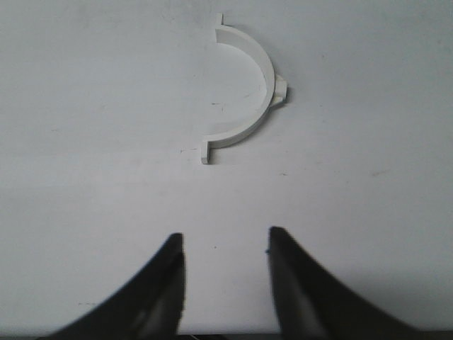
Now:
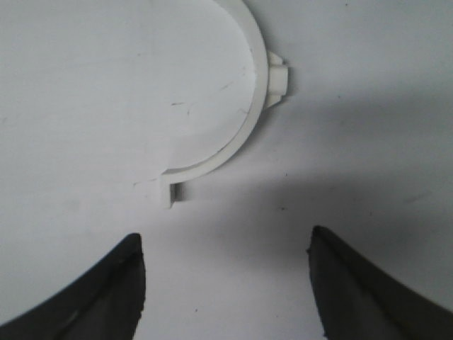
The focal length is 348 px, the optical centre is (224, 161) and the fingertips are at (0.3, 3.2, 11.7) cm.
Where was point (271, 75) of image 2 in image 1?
[276, 84]
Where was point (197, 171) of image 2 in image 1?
[226, 135]
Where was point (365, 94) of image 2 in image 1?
[339, 105]
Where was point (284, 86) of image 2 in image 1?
[284, 91]
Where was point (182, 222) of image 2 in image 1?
[211, 178]
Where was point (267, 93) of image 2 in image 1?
[273, 96]
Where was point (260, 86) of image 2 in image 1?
[268, 94]
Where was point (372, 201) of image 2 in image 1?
[347, 173]
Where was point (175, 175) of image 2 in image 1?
[211, 136]
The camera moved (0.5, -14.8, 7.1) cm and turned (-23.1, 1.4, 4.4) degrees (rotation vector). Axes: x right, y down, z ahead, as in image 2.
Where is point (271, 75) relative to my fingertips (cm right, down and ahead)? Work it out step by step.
Same point in image 1: (276, 84)
Lens distortion: small
With the camera's turn undone = (276, 84) rotated by (23.1, -1.4, -4.4) degrees = (263, -92)
Shift in y = -92 − 75 = -167 px
Pixels from centre = -92 − 161 = -253 px
Depth = (focal length × move down − pixels from centre × move ahead) ÷ shift = (348 × (-14.8) − (-253) × 7.1) ÷ (-167) = (-5150.4 − (-1796.3)) ÷ (-167) = -3354.1 ÷ (-167) = 20.1 cm
Right of the camera = (x − centre x) × depth ÷ focal length = (271 − 224) × 20.1 ÷ 348 = 2.7 cm
Down from the camera = (y − centre y) × depth ÷ focal length = (75 − 161) × 20.1 ÷ 348 = -5.0 cm
Offset = (right, down, depth) − fingertips = (2.7, -5.0, 20.1) − (0.3, 3.2, 11.7) = (2.4, -8.2, 8.4) cm
Between the fingers? no
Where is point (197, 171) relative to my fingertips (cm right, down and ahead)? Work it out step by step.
Same point in image 1: (226, 135)
Lens distortion: small
With the camera's turn undone = (226, 135) rotated by (23.1, -1.4, -4.4) degrees = (209, -19)
Shift in y = -19 − 171 = -190 px
Pixels from centre = -19 − 161 = -180 px
Depth = (focal length × move down − pixels from centre × move ahead) ÷ shift = (348 × (-14.8) − (-180) × 7.1) ÷ (-190) = (-5150.4 − (-1278)) ÷ (-190) = -3872.4 ÷ (-190) = 20.4 cm
Right of the camera = (x − centre x) × depth ÷ focal length = (197 − 224) × 20.4 ÷ 348 = -1.6 cm
Down from the camera = (y − centre y) × depth ÷ focal length = (171 − 161) × 20.4 ÷ 348 = 0.6 cm
Offset = (right, down, depth) − fingertips = (-1.6, 0.6, 20.4) − (0.3, 3.2, 11.7) = (-1.9, -2.6, 8.7) cm
Between the fingers? no
